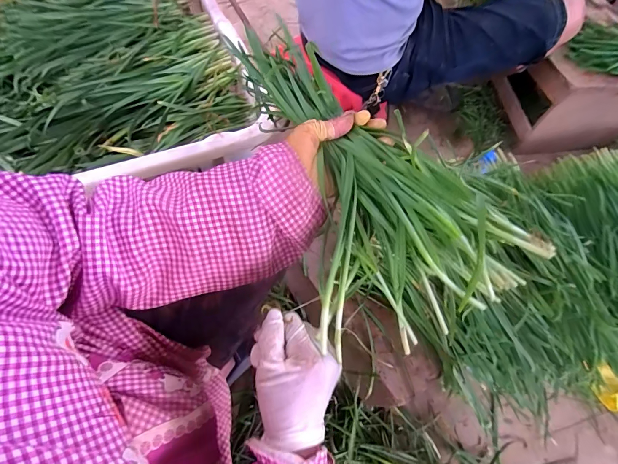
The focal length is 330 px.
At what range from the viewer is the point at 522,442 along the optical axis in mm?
663

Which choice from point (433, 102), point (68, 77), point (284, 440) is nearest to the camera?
point (284, 440)

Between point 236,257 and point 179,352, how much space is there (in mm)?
142

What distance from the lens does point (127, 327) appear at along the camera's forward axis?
36.1 cm

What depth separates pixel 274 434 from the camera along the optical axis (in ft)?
0.878

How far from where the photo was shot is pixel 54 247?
0.931 ft

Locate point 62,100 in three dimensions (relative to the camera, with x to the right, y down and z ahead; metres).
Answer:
(-0.381, -0.204, 0.517)

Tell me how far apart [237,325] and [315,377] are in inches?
7.52

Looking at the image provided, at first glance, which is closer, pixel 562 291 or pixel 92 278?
pixel 92 278

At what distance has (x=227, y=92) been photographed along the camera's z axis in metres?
0.561

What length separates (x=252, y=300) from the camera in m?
0.406

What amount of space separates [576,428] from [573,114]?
779mm

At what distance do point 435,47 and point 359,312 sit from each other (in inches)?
25.02

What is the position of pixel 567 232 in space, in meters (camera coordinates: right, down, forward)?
(0.432, 0.000, 0.560)

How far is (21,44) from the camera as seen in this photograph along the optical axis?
0.530 meters

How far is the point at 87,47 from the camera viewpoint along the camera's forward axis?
563mm

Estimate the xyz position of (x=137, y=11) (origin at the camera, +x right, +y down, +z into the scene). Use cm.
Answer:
(-29.3, -37.6, 57.0)

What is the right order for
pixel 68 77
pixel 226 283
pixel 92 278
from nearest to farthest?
pixel 92 278 < pixel 226 283 < pixel 68 77

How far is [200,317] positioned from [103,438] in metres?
0.175

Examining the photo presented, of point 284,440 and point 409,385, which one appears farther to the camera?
point 409,385

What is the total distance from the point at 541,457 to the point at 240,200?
0.774 m

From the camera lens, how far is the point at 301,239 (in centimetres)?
34.6

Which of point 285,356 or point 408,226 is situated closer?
point 285,356
